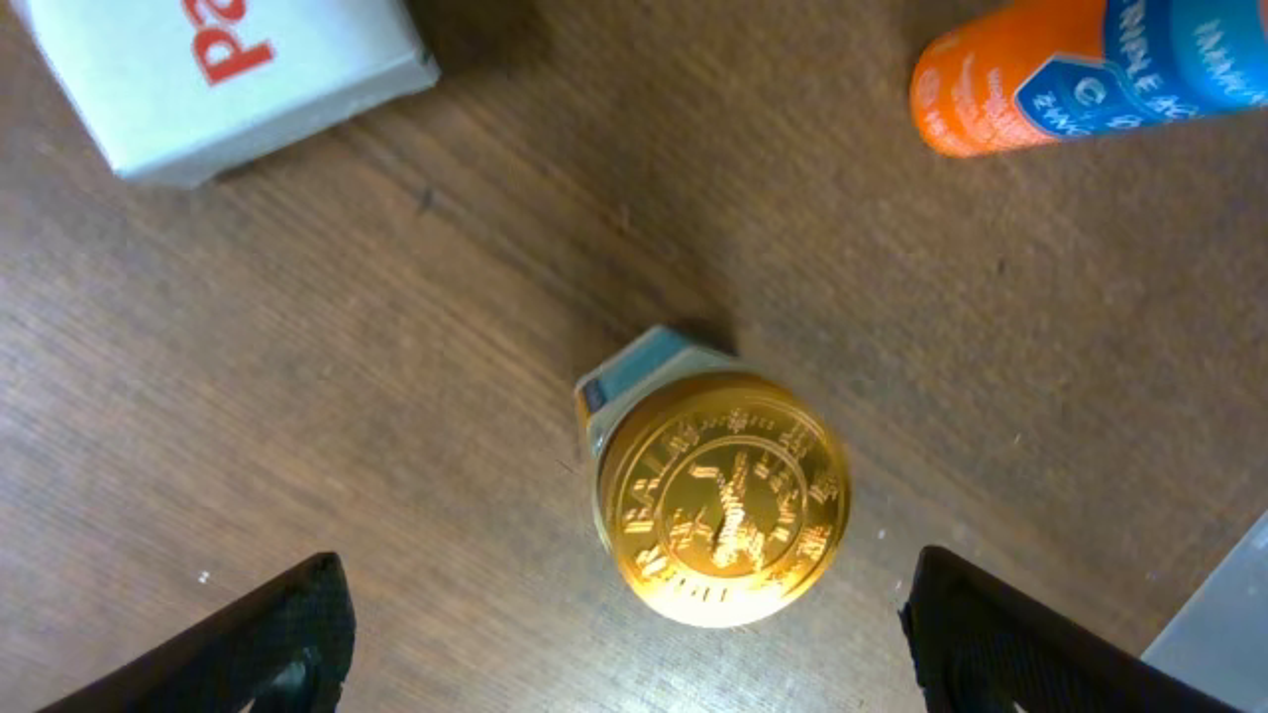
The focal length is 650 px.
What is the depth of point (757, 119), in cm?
14.0
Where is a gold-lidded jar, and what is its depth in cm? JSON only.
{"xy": [724, 474], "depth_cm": 9.5}
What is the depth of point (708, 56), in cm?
13.6
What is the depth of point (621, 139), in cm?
13.6
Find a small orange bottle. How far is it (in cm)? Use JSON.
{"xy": [1062, 70], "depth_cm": 10.4}
